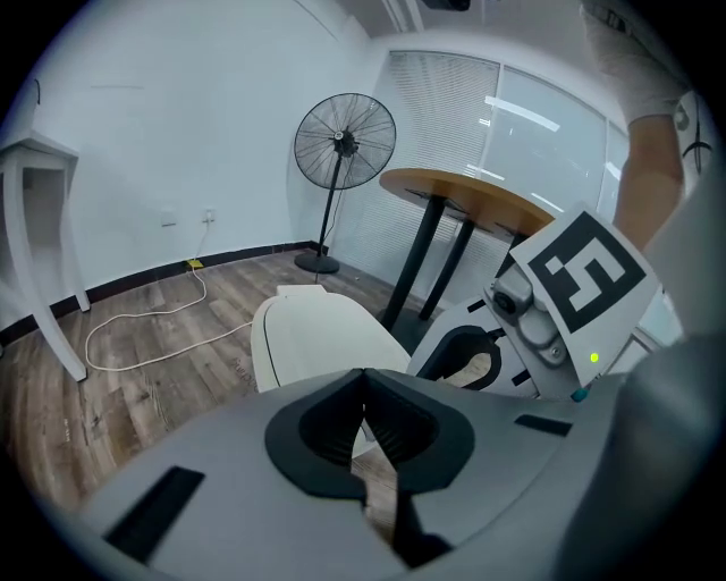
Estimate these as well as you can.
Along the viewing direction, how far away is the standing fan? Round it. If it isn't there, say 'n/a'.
roughly 105 cm
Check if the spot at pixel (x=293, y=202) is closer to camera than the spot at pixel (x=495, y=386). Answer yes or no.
no
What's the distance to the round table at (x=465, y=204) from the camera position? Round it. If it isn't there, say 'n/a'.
roughly 53 cm
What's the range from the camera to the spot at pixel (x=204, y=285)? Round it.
roughly 84 cm
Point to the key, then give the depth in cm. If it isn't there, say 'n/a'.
n/a
